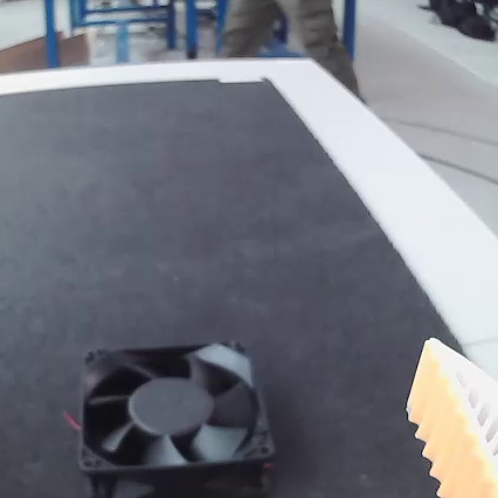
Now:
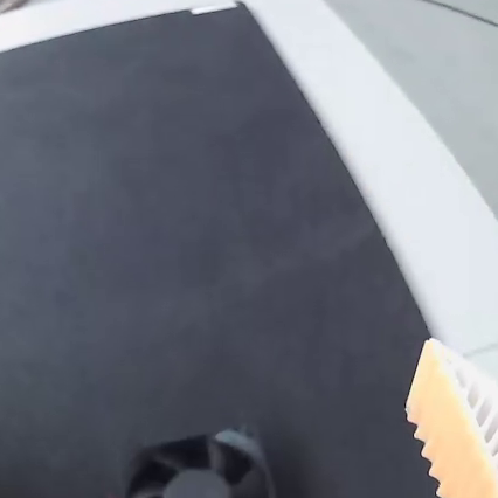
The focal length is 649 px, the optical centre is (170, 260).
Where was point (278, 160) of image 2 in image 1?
[288, 180]
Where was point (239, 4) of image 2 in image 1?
[264, 80]
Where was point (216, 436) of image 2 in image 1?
[200, 353]
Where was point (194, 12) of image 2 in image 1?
[222, 81]
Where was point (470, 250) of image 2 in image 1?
[477, 263]
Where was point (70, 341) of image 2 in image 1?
[54, 285]
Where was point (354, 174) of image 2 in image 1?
[362, 200]
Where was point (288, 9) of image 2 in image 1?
[309, 90]
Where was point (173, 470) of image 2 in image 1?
[145, 377]
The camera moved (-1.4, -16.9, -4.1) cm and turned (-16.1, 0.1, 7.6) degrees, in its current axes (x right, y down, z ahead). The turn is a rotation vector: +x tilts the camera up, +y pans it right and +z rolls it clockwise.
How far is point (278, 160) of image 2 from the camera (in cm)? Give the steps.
In image 1: (288, 180)
Lens distortion: small
Corrected for the turn = (288, 180) rotated by (16.1, -0.1, -7.6) degrees = (271, -33)
Shift in y = -33 - 160 = -193 px
Pixels from centre = -33 - 260 = -293 px
Depth = (focal length × move down - pixels from centre × move ahead) / shift = (649 × (-16.9) - (-293) × (-4.1)) / (-193) = (-10968.1 - 1201.3) / (-193) = -12169.4 / (-193) = 63.1 cm
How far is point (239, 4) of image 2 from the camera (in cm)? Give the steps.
In image 1: (264, 80)
Lens distortion: too large to triangulate
Depth by eye ≈ 87.0 cm
